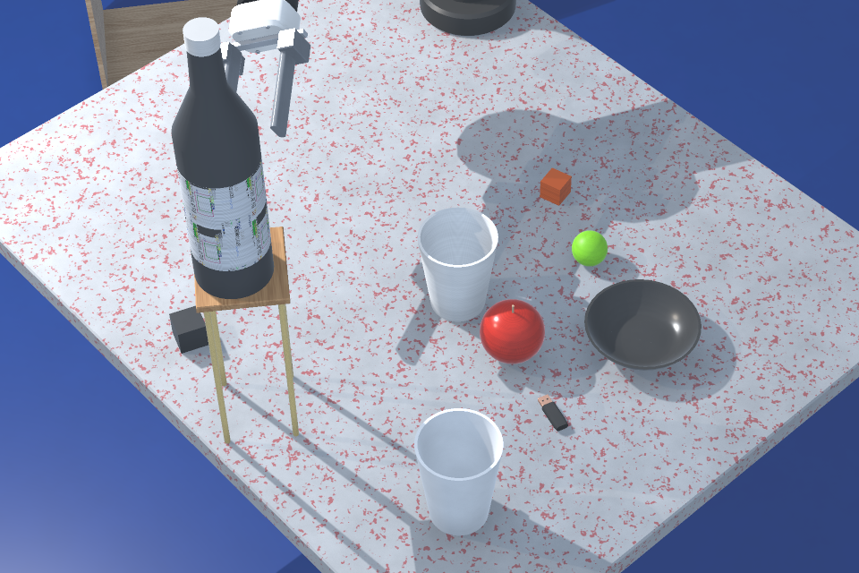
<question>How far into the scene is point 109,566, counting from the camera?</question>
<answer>2.58 meters</answer>
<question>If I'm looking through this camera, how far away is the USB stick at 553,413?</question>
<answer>1.93 meters</answer>
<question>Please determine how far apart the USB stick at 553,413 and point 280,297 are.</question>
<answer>0.34 meters</answer>
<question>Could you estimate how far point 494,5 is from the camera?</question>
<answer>2.31 meters</answer>
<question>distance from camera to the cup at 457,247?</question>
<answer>2.03 meters</answer>
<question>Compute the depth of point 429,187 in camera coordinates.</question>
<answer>2.16 meters</answer>
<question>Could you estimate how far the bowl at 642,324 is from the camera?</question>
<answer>2.02 meters</answer>
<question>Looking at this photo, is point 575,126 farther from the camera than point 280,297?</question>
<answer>Yes</answer>
